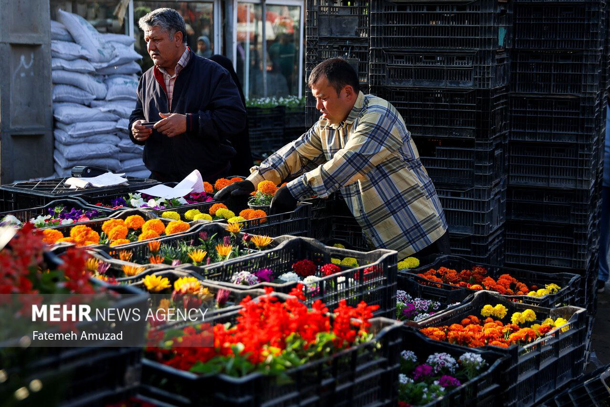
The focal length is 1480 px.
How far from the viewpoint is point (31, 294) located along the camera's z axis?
3.57 m

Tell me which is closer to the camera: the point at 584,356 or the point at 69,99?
the point at 584,356

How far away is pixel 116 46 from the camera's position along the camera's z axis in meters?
16.0

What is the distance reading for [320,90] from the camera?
8.14 m

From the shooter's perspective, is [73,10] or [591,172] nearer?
[591,172]

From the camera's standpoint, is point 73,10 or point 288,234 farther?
point 73,10

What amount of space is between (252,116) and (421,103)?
27.7 ft

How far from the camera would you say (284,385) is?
12.7 feet

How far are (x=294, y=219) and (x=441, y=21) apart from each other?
179 centimetres

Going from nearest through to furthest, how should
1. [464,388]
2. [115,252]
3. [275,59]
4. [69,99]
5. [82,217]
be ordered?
[464,388], [115,252], [82,217], [69,99], [275,59]

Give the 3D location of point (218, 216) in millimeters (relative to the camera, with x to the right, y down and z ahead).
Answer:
(-462, 72, 7957)

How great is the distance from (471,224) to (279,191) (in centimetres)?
173

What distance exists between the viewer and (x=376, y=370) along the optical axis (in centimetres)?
452

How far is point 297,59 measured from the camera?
24297 mm

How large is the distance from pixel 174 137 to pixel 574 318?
4.36m

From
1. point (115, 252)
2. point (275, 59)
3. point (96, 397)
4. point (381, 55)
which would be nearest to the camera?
point (96, 397)

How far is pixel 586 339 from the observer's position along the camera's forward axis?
24.1 ft

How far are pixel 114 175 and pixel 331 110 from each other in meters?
2.14

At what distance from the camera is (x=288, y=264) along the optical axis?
21.6 feet

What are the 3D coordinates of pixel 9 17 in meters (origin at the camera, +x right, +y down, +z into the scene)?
(-2.84, -1.78, 14.20)

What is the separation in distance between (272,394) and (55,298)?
24.4 inches

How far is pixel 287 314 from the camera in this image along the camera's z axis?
4.30 m

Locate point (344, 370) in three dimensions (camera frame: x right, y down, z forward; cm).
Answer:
(11, 48, 426)
